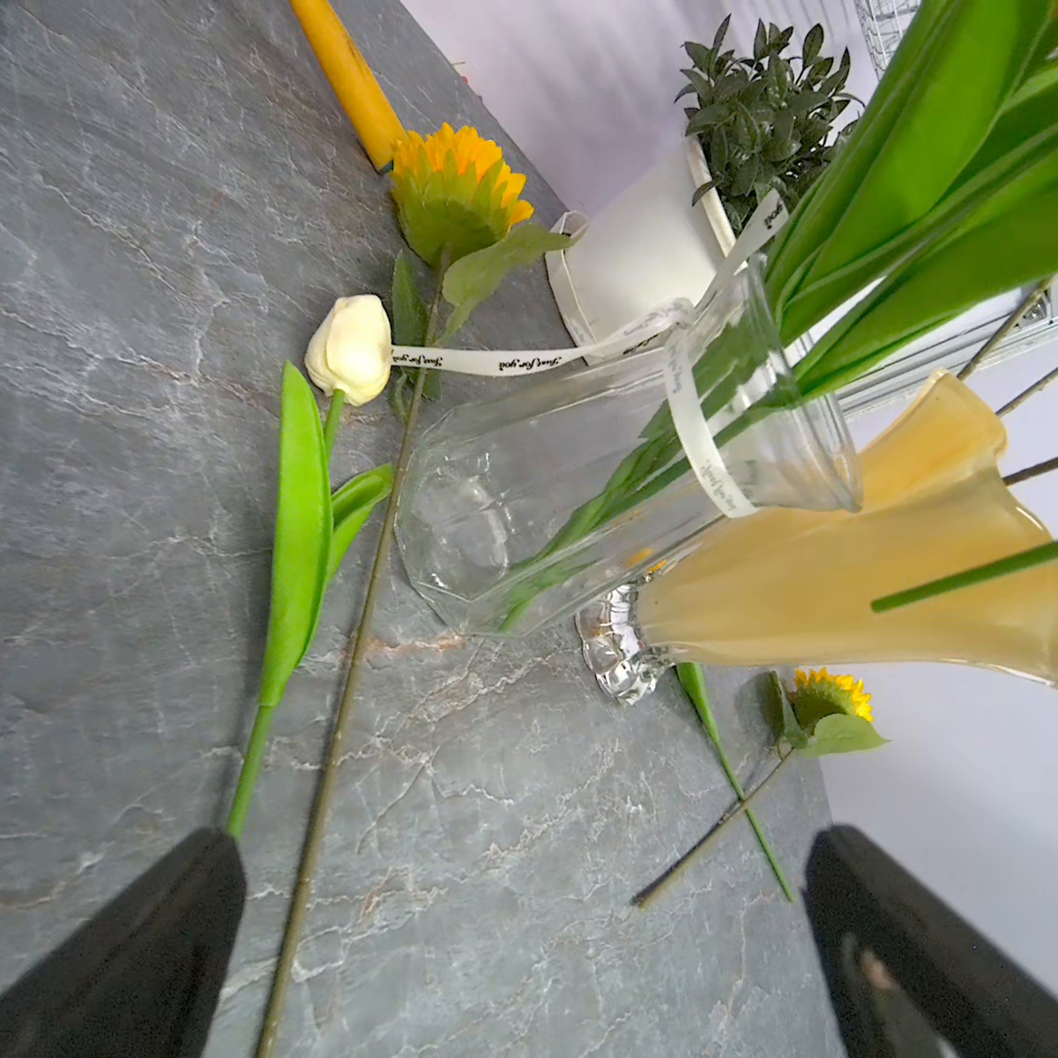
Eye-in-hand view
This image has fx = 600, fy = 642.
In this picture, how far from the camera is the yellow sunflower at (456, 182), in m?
That's 0.322 m.
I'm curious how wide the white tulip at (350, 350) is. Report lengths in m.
Approximately 0.033 m.
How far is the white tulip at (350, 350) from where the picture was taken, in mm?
252 mm.
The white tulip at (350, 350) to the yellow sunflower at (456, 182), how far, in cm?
Around 13.1 cm, point to point.
